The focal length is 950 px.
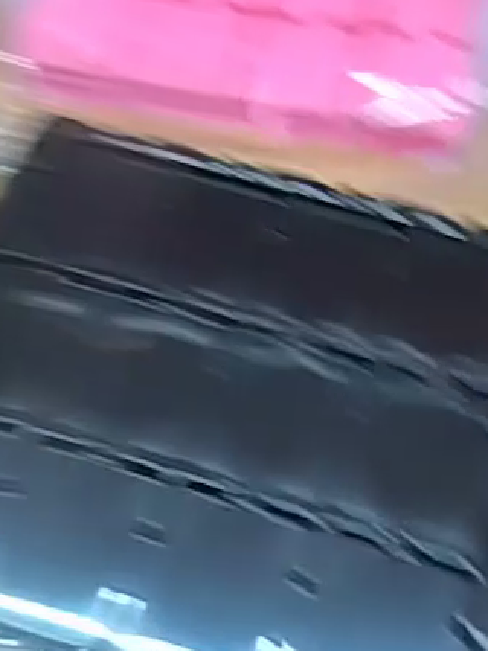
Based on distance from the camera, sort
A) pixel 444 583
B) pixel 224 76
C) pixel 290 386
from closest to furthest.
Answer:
pixel 444 583, pixel 290 386, pixel 224 76

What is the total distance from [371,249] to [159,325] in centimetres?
14.1

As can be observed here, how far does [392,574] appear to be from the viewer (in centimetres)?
50.0

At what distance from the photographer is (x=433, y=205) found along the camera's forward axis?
60.9cm

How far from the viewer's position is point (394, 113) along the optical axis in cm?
60.2

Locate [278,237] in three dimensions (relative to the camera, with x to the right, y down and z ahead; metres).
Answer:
(0.022, -0.056, 0.597)

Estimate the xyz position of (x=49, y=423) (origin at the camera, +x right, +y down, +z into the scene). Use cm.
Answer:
(-10.7, 5.3, 53.1)

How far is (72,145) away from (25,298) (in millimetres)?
117

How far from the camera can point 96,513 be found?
51.6 centimetres

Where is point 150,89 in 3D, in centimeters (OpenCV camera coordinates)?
(-6.7, -16.8, 67.1)

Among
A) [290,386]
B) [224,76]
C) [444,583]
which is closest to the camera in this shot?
[444,583]

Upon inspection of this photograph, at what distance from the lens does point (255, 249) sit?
1.958ft

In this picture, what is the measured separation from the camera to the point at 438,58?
0.635 m

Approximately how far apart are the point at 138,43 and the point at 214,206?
0.540 ft

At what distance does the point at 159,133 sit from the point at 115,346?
0.170 metres

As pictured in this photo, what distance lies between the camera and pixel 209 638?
0.524 meters

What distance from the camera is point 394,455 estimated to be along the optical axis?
0.528 m

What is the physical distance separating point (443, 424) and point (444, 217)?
145mm

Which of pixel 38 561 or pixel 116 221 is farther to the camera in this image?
pixel 116 221

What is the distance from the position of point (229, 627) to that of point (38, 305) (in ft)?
0.703

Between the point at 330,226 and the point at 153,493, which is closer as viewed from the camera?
the point at 153,493

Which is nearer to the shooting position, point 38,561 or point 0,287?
point 38,561

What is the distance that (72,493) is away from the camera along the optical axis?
0.515 m
